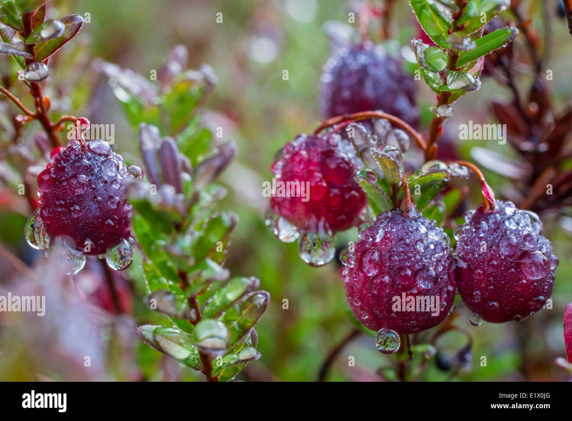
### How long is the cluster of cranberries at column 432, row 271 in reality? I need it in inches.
1.0 in

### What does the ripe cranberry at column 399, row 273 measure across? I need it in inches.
0.5 in

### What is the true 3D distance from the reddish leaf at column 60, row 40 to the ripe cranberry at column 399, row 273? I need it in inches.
1.9 in

